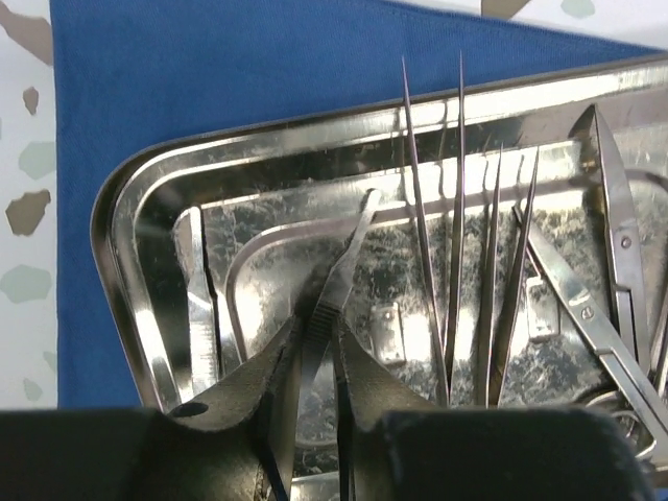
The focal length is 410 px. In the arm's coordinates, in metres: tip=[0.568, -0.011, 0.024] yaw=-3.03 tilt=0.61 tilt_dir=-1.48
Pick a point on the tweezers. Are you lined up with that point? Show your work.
Tweezers: pixel (622, 235)
Going straight down, the gripper lands at: (318, 317)
Error right in the picture ≈ 0.110 m
Error up in the picture ≈ 0.032 m
Picture right, in the arm's axes = (cos(yaw), sin(yaw)) = (cos(-3.03), sin(-3.03)) = (-0.994, -0.111)
Picture up, in the arm's axes = (-sin(yaw), cos(yaw)) = (0.111, -0.994)
Move = error right × picture right + error up × picture up = 0.110 × (-0.994, -0.111) + 0.032 × (0.111, -0.994) = (-0.106, -0.044) m
New position = tip + move = (0.568, -0.011) + (-0.106, -0.044) = (0.462, -0.055) m
Length of the move = √((-0.106)² + (-0.044)²) = 0.115 m
Lined up (within 0.02 m)? 0.115 ≥ 0.02, so no
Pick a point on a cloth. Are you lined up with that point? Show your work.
Cloth: pixel (153, 72)
Going straight down, the gripper lands at: (318, 317)
Error right in the picture ≈ -0.053 m
Error up in the picture ≈ 0.084 m
Picture right, in the arm's axes = (cos(yaw), sin(yaw)) = (cos(-3.03), sin(-3.03)) = (-0.994, -0.111)
Picture up, in the arm's axes = (-sin(yaw), cos(yaw)) = (0.111, -0.994)
Move = error right × picture right + error up × picture up = -0.053 × (-0.994, -0.111) + 0.084 × (0.111, -0.994) = (0.062, -0.078) m
New position = tip + move = (0.568, -0.011) + (0.062, -0.078) = (0.630, -0.089) m
Length of the move = √(0.062² + (-0.078)²) = 0.100 m
Lined up (within 0.02 m)? 0.100 ≥ 0.02, so no
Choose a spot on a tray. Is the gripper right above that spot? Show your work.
Tray: pixel (277, 188)
Going straight down, the gripper lands at: (318, 317)
Error right in the picture ≈ -0.014 m
Error up in the picture ≈ 0.047 m
Picture right, in the arm's axes = (cos(yaw), sin(yaw)) = (cos(-3.03), sin(-3.03)) = (-0.994, -0.111)
Picture up, in the arm's axes = (-sin(yaw), cos(yaw)) = (0.111, -0.994)
Move = error right × picture right + error up × picture up = -0.014 × (-0.994, -0.111) + 0.047 × (0.111, -0.994) = (0.019, -0.045) m
New position = tip + move = (0.568, -0.011) + (0.019, -0.045) = (0.587, -0.056) m
Length of the move = √(0.019² + (-0.045)²) = 0.049 m
Lined up (within 0.02 m)? 0.049 ≥ 0.02, so no
